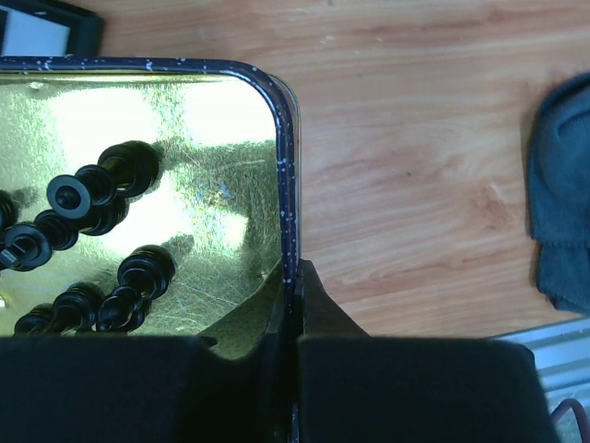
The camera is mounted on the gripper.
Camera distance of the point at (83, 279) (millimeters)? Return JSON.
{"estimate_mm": 159}
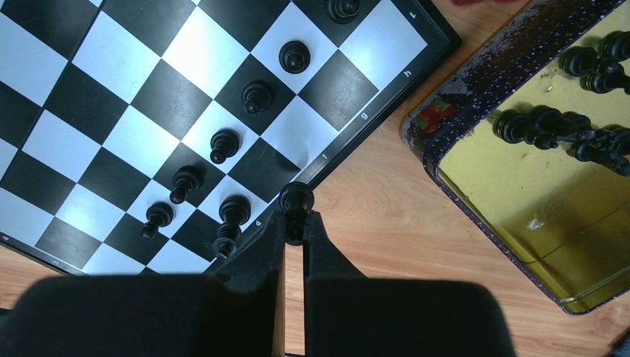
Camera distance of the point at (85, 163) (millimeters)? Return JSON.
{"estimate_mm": 182}
